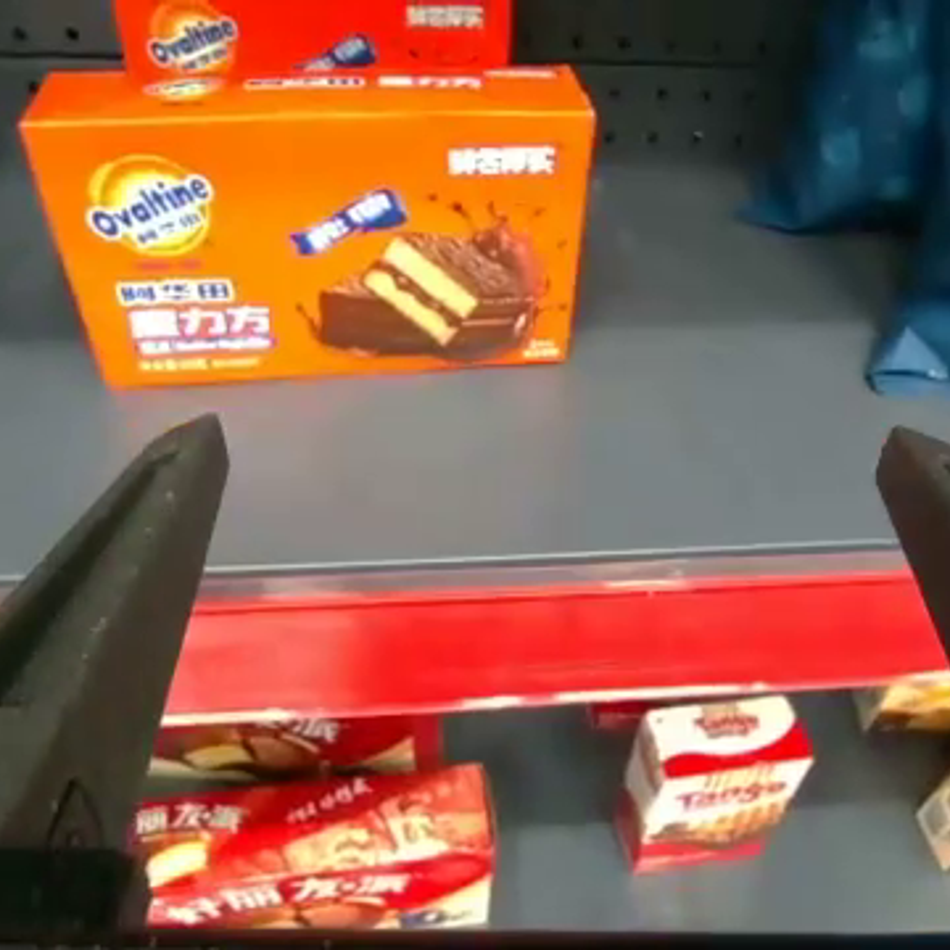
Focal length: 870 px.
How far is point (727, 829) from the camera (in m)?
0.60
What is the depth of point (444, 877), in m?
0.53
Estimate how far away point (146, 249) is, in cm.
28.5
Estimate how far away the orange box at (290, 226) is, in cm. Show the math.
Actual span ≈ 17.5 cm
Opposite edges: (50, 230), (580, 222)
Apparent span = √((580 - 50)² + (230 - 222)²) = 530 px
Depth = focal length · actual span / apparent span = 870 · 17.5 / 530 = 28.7 cm
